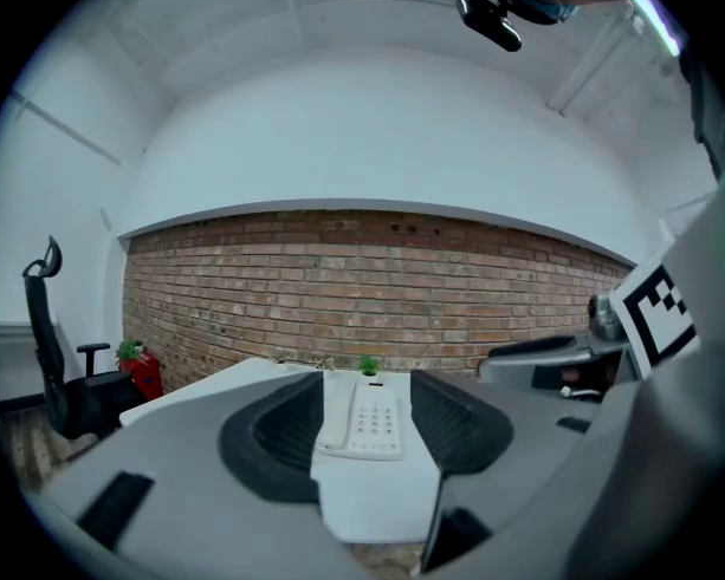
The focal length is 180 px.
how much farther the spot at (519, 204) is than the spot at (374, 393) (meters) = 0.173
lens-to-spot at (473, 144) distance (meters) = 0.610
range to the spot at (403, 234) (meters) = 0.736
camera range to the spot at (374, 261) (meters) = 0.735
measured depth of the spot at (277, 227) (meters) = 0.773
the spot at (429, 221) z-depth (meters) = 0.734
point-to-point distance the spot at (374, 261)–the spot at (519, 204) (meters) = 0.704
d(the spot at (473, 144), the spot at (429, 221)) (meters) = 0.454
